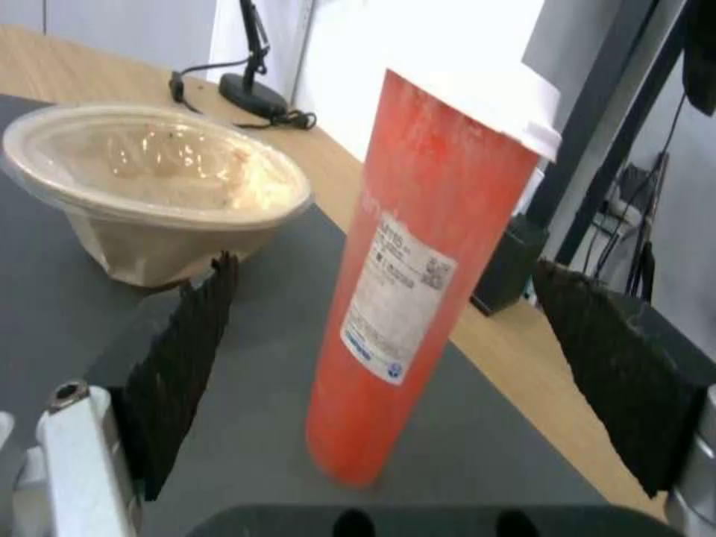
**Point (83, 347) nearer to the lens than point (548, 48)?**
yes

**Point (38, 375) nearer to the lens than point (504, 205)?**
no

**Point (493, 488) nearer to the lens than point (330, 88)?**
yes

**What distance is point (278, 80) from the camera at? Reply in plain English.**
In camera coordinates, point (278, 80) has a depth of 95.7 centimeters.

**Now find how far point (548, 48) is from point (278, 80). Reply in plain English.**
The real-world distance between point (278, 80) and point (548, 48) is approximately 64.3 centimeters.

